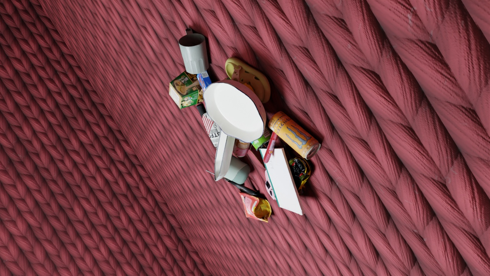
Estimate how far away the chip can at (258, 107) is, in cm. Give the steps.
Edge pixels: (237, 81), (260, 147)
Actual size parallel to the image plane ≈ 21.6 cm
Size in pixels = √((260 − 237)² + (147 − 81)²) = 70 px
Focal length ≈ 350 px
Depth = focal length × actual size ÷ size in pixels = 350 × 21.6 ÷ 70 = 108.0 cm
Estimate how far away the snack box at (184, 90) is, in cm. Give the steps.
Edge pixels: (182, 72), (195, 105)
Actual size parallel to the image plane ≈ 13.2 cm
Size in pixels = √((195 − 182)² + (105 − 72)²) = 35 px
Depth = focal length × actual size ÷ size in pixels = 350 × 13.2 ÷ 35 = 132.0 cm
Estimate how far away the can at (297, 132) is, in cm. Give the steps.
Edge pixels: (272, 116), (316, 153)
Actual size parallel to the image plane ≈ 15.4 cm
Size in pixels = √((316 − 272)² + (153 − 116)²) = 57 px
Depth = focal length × actual size ÷ size in pixels = 350 × 15.4 ÷ 57 = 94.6 cm
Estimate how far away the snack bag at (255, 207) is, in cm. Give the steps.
Edge pixels: (240, 192), (267, 222)
Actual size parallel to the image plane ≈ 16.6 cm
Size in pixels = √((267 − 240)² + (222 − 192)²) = 40 px
Depth = focal length × actual size ÷ size in pixels = 350 × 16.6 ÷ 40 = 145.3 cm
